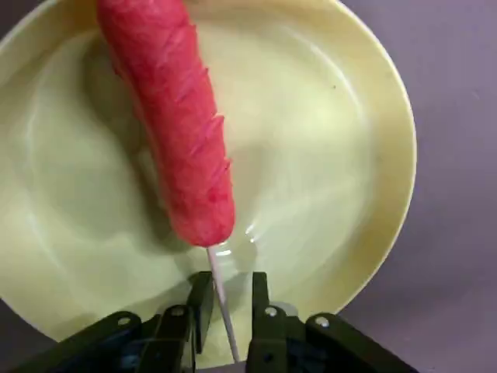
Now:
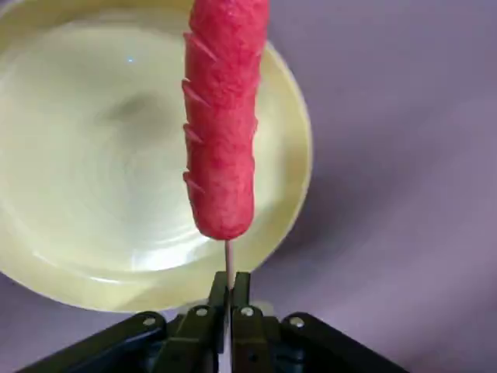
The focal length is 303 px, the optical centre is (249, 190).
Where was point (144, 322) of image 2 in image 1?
on the gripper
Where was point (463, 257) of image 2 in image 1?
out of view
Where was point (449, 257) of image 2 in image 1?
out of view
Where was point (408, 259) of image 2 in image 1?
out of view
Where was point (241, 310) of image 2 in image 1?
on the gripper
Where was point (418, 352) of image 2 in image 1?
out of view
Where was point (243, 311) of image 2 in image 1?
on the gripper
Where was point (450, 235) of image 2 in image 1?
out of view
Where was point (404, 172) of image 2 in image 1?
out of view
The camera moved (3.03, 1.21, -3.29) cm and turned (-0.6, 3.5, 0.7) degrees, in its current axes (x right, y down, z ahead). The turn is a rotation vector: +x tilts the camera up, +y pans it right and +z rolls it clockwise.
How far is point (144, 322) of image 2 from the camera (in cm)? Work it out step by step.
Match in image 1: it moves with the camera, so can't triangulate
Depth: about 10.2 cm
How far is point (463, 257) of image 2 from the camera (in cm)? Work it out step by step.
Match in image 1: out of view, so can't triangulate
Depth: about 29.5 cm
